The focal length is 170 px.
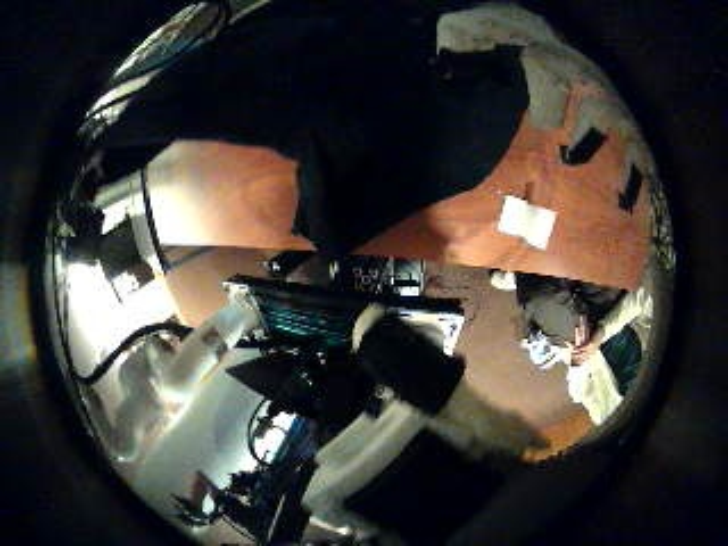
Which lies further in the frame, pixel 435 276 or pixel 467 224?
pixel 435 276

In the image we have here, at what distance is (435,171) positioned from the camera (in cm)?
13.3

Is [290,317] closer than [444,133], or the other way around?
[444,133]

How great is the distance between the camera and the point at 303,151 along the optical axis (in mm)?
157

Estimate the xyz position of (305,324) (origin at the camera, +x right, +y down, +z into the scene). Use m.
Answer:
(-0.122, 0.130, 0.381)

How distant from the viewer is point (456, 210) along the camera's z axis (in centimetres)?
14.7

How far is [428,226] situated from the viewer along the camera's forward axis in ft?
0.54

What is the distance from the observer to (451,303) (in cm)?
27.3

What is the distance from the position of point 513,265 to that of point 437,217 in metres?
0.10

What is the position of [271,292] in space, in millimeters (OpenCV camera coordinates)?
(-199, 54, 368)

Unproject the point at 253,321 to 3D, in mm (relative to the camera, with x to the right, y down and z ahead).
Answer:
(-281, 143, 407)

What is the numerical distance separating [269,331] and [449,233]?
1.644 feet

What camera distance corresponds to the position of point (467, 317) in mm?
1004

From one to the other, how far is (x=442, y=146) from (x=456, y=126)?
0.02m

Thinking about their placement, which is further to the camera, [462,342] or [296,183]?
[462,342]

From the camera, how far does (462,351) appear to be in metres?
1.14

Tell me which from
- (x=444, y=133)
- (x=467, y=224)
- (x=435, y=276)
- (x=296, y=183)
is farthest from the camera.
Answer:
(x=435, y=276)

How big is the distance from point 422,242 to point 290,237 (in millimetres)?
168

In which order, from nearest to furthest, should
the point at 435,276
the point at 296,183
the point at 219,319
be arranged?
the point at 296,183, the point at 219,319, the point at 435,276

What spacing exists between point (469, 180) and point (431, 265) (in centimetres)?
88.0

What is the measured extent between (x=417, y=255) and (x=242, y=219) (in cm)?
26.4

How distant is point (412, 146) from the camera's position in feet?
0.42

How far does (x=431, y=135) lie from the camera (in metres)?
0.12
